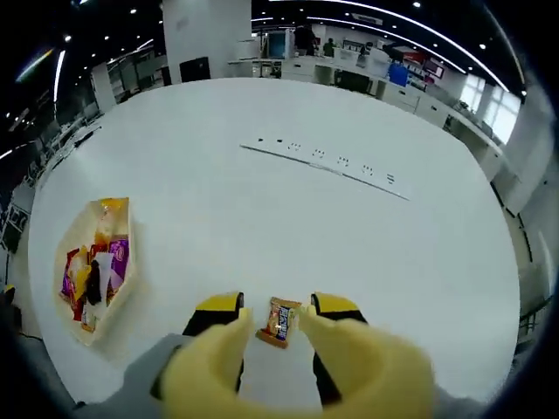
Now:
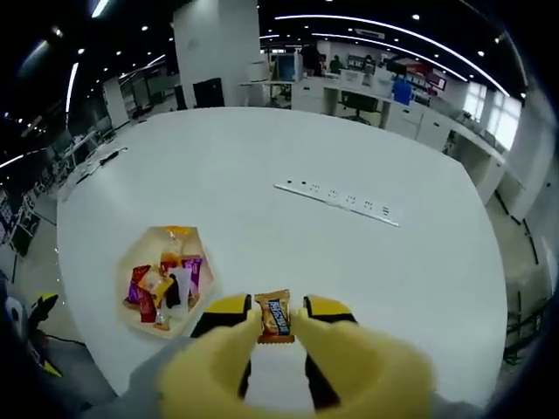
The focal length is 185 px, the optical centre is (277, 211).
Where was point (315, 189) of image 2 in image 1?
[295, 148]
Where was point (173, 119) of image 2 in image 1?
[155, 94]
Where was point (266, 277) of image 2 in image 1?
[209, 270]
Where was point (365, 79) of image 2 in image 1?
[360, 61]
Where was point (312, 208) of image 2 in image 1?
[288, 170]
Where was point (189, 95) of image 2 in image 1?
[176, 75]
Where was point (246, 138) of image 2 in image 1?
[220, 102]
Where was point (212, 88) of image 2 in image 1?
[199, 67]
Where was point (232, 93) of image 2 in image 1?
[220, 73]
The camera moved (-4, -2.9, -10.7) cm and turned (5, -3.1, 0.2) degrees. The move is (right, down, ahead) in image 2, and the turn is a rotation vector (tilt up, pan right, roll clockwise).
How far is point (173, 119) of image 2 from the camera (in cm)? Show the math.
Same point in image 1: (155, 94)
Lens distortion: too large to triangulate
Estimated depth ≈ 97.1 cm
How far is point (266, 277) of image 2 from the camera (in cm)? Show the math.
Same point in image 1: (209, 270)
Lens distortion: too large to triangulate
Estimated depth ≈ 26.8 cm
